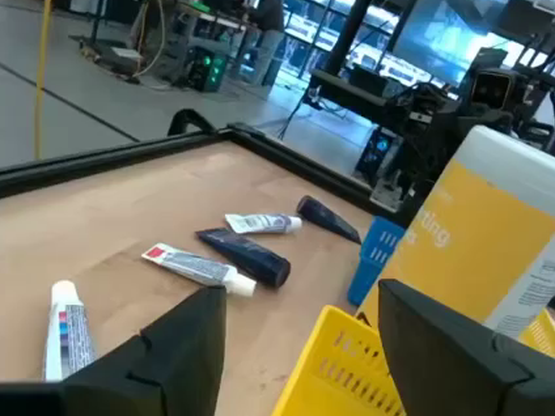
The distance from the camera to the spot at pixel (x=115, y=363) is 6.3 cm.
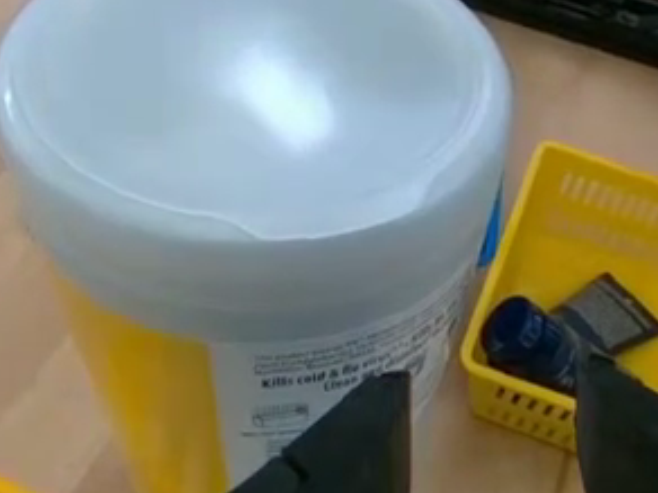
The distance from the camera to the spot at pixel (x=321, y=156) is 13.3 cm.
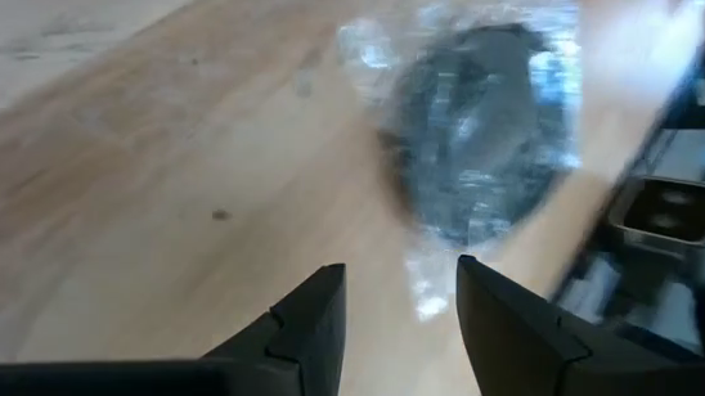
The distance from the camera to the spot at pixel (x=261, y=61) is 10.5 cm.
